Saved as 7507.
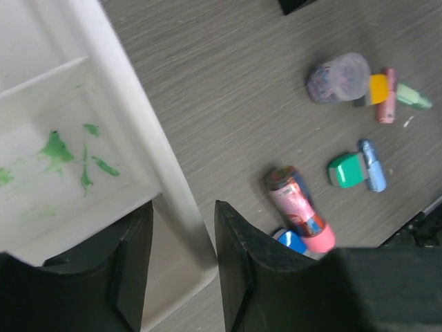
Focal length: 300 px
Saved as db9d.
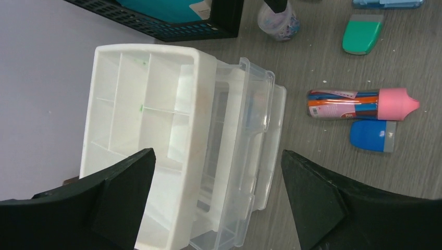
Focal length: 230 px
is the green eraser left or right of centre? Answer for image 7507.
right
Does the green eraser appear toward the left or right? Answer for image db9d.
right
